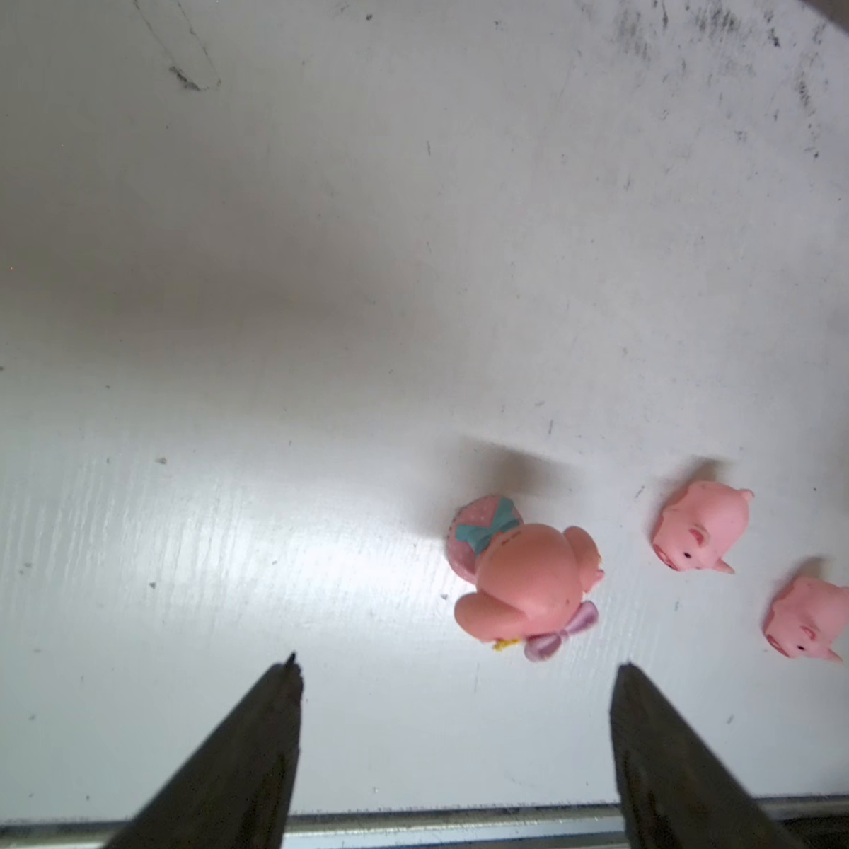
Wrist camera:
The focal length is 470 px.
If a tool sweeps the peach-pink toy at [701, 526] leftward in the camera image, does the peach-pink toy get closer to the teal bow?

Yes.

Which of the gripper's sides, left or right, faces away from the peach-pink toy from the wrist camera's view?

Left.

